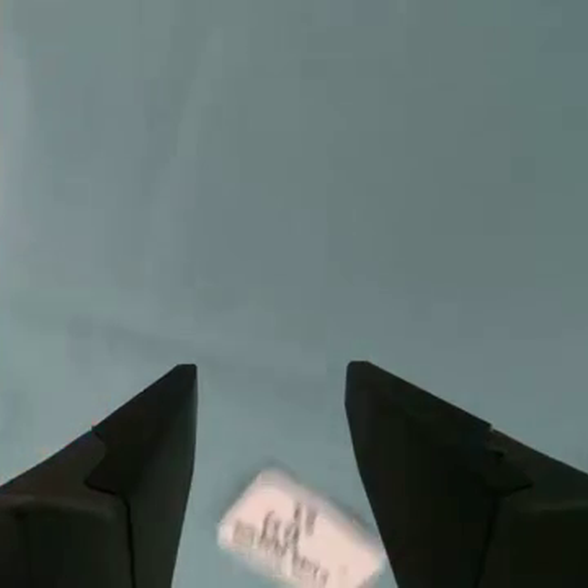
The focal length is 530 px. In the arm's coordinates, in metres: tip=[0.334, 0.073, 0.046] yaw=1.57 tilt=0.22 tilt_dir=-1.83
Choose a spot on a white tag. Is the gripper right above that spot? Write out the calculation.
White tag: at (285, 530)
Going straight down, the gripper lands at: (297, 315)
Error right in the picture ≈ -0.002 m
Error up in the picture ≈ -0.079 m
Picture right, in the arm's axes = (cos(yaw), sin(yaw)) = (cos(1.57), sin(1.57)) = (0.001, 1.000)
Picture up, in the arm's axes = (-sin(yaw), cos(yaw)) = (-1.000, 0.001)
Move = error right · picture right + error up · picture up = -0.002 · (0.001, 1.000) + (-0.079) · (-1.000, 0.001) = (0.079, -0.002) m
Target = tip + move = (0.334, 0.073) + (0.079, -0.002) = (0.413, 0.071) m
Distance to move = √(0.079² + (-0.002)²) = 0.079 m
Lined up (within 0.02 m)? 0.079 ≥ 0.02, so no
